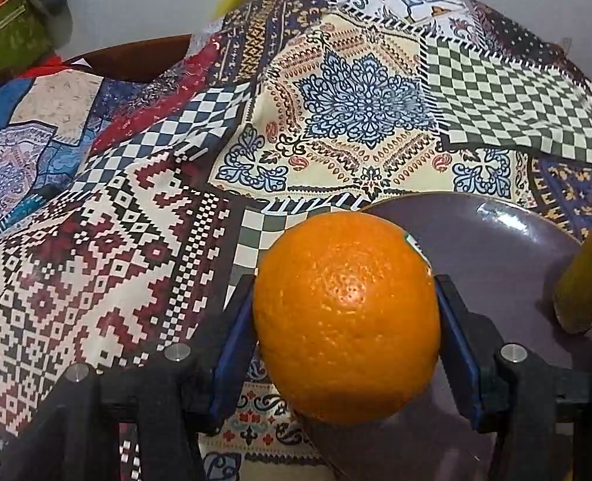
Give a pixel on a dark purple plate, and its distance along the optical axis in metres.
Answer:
(500, 259), 0.188 metres

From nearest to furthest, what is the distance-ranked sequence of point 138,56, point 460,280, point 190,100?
point 460,280 < point 190,100 < point 138,56

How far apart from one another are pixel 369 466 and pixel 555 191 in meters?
0.240

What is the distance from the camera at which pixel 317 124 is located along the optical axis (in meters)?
0.288

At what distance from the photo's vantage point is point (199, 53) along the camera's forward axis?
16.42 inches

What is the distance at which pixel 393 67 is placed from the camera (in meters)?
0.329

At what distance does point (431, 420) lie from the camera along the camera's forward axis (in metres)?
0.138

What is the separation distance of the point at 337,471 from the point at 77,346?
13.2 centimetres

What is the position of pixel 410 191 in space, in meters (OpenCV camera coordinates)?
(0.080, -0.033, 0.240)

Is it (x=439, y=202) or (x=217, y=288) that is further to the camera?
(x=439, y=202)

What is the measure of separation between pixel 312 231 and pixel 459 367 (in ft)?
0.172

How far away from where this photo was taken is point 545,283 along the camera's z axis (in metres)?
0.173

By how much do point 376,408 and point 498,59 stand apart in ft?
1.420

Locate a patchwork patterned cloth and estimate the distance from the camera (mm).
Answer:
(171,188), 227 mm

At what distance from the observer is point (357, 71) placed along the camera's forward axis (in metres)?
0.323

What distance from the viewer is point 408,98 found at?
12.00 inches

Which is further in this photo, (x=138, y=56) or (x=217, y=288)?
(x=138, y=56)

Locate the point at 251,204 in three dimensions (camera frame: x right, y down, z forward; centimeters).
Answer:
(-3.0, -2.3, 24.0)

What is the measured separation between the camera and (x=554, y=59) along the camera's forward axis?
0.357 m
